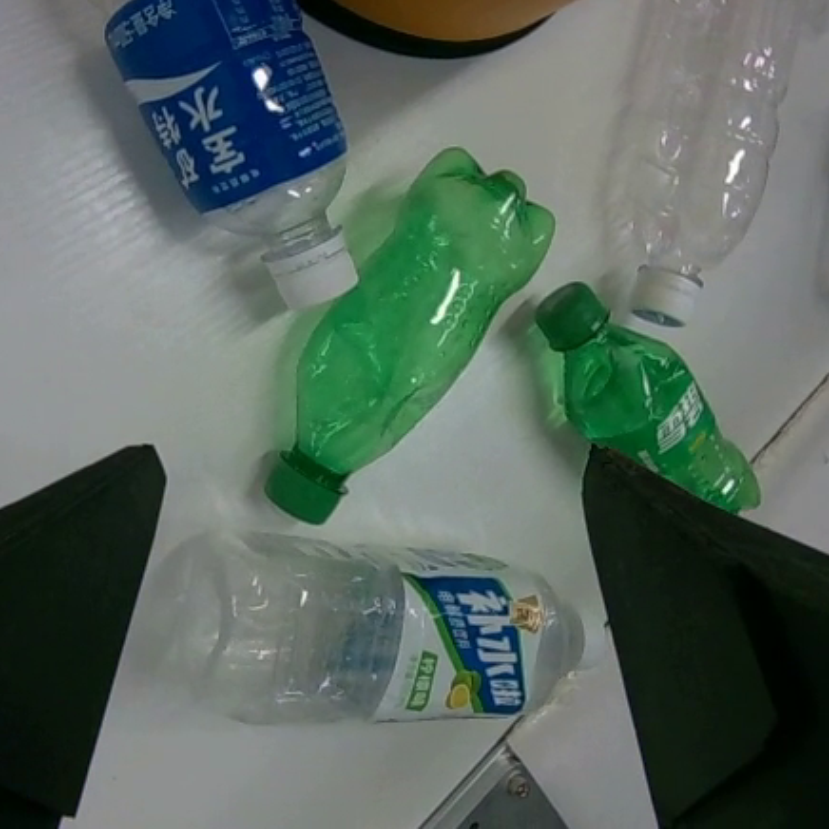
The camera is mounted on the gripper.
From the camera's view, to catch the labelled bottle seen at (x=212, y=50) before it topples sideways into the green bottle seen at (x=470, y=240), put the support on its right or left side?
right
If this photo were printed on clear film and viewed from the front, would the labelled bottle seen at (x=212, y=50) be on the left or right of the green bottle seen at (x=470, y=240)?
left
